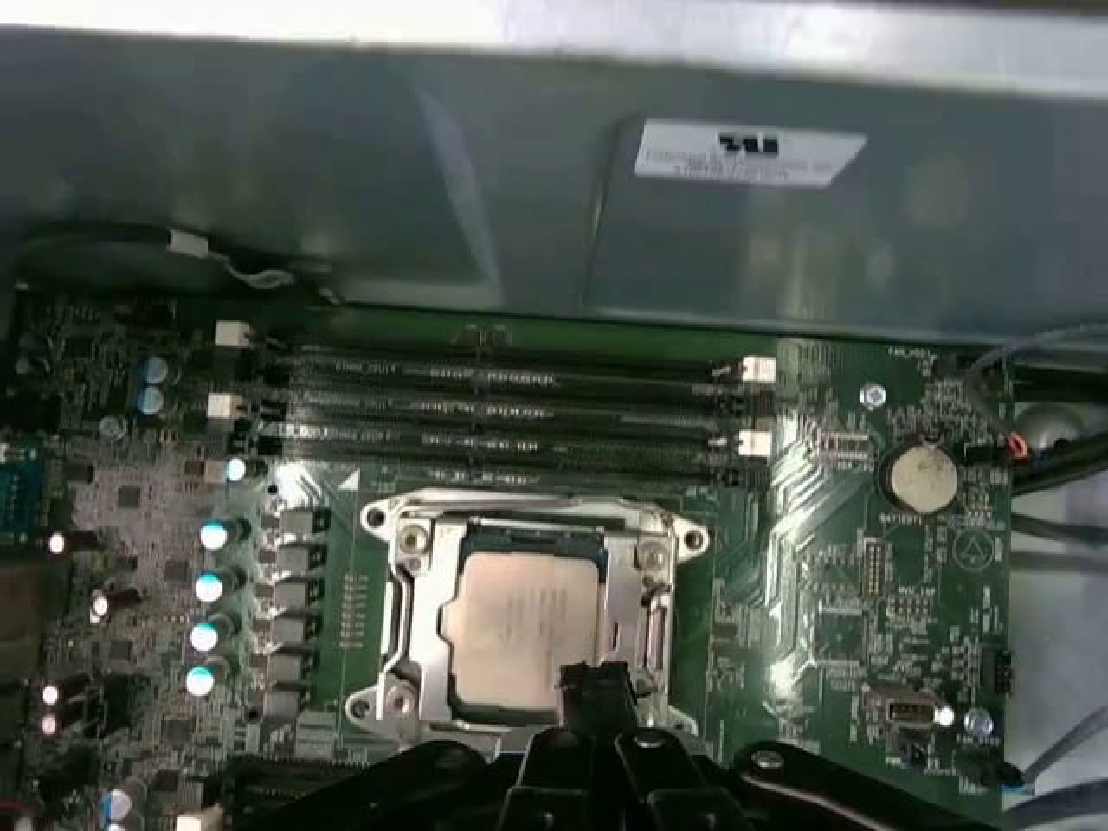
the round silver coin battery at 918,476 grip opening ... 2.1 centimetres
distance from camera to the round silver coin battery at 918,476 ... 19.9 centimetres
